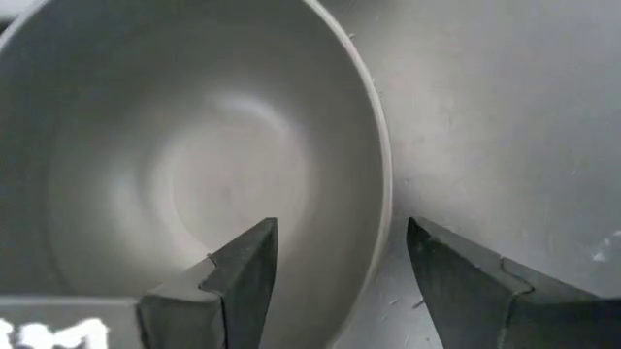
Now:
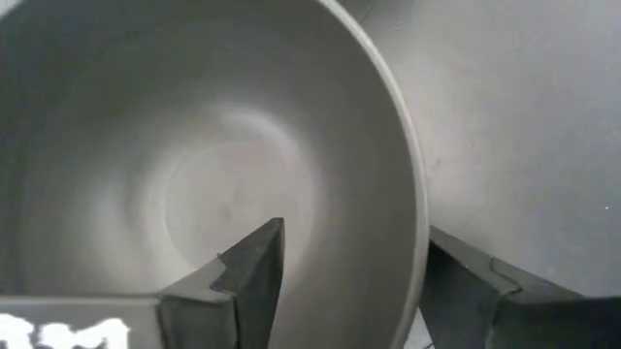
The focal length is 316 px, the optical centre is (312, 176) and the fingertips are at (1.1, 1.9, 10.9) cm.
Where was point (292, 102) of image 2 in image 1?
[284, 89]
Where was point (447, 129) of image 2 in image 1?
[428, 109]
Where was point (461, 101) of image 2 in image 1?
[440, 83]
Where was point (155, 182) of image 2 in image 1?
[163, 170]
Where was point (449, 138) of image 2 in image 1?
[430, 117]
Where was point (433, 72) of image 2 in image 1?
[414, 57]
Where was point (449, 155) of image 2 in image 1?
[430, 133]
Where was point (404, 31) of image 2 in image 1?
[386, 23]
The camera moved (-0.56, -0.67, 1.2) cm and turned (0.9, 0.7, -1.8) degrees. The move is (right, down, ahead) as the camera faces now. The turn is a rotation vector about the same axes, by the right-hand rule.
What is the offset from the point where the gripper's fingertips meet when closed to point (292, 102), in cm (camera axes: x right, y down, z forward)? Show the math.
Match in image 1: (284, 89)
Lens distortion: small
Corrected for the turn = (284, 89) rotated by (-0.9, -0.7, 1.8) degrees = (283, 93)
Shift in x = 283 − 292 = -9 px, too small to triangulate
Depth ≈ 12.0 cm
Right of the camera = (x − centre x) × depth / focal length = (292 − 312) × 12.0 / 316 = -0.8 cm
Down from the camera = (y − centre y) × depth / focal length = (102 − 176) × 12.0 / 316 = -2.8 cm
Offset = (right, down, depth) − fingertips = (-0.8, -2.8, 12.0) − (1.1, 1.9, 10.9) = (-1.9, -4.7, 1.1) cm
Would the fingertips close on that exact spot? no
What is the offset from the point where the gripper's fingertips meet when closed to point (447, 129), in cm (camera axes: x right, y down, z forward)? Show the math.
Match in image 1: (428, 109)
Lens distortion: small
Corrected for the turn = (428, 109) rotated by (-0.9, -0.7, 1.8) degrees = (425, 118)
Shift in x = 425 − 447 = -22 px
Pixels from centre = 425 − 312 = 113 px
Depth = (focal length × move right − pixels from centre × move ahead) / shift = (316 × (-0.56) − 113 × 1.2) / (-22) = (-176.96 − 135.6) / (-22) = -312.56 / (-22) = 14.2 cm
Right of the camera = (x − centre x) × depth / focal length = (447 − 312) × 14.2 / 316 = 6.1 cm
Down from the camera = (y − centre y) × depth / focal length = (129 − 176) × 14.2 / 316 = -2.1 cm
Offset = (right, down, depth) − fingertips = (6.1, -2.1, 14.2) − (1.1, 1.9, 10.9) = (5.0, -4.0, 3.3) cm
Would the fingertips close on that exact spot? no
